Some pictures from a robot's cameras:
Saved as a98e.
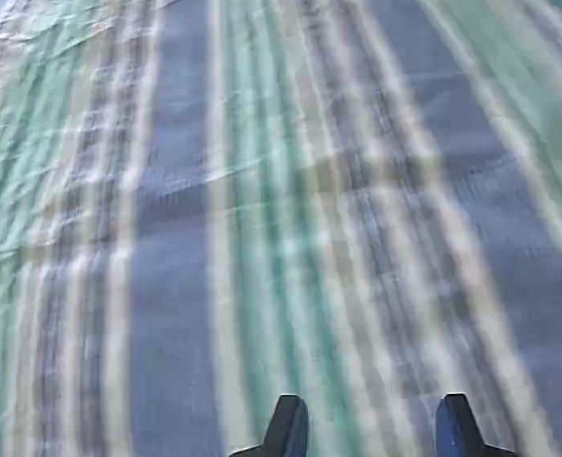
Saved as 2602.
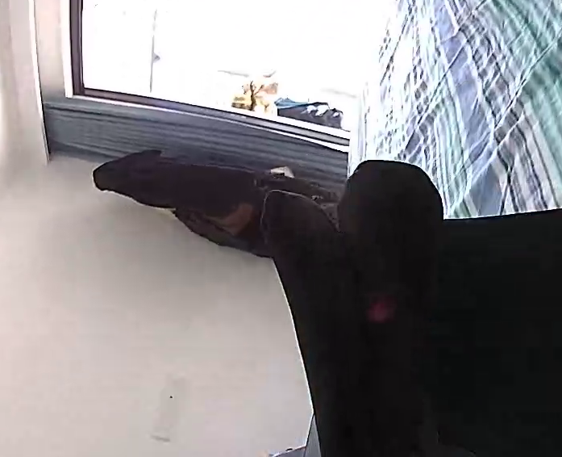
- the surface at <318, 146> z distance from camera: 302.6 cm.
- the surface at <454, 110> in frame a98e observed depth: 34.7 cm.
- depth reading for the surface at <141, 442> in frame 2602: 203.9 cm.
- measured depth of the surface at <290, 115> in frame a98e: 36.8 cm.
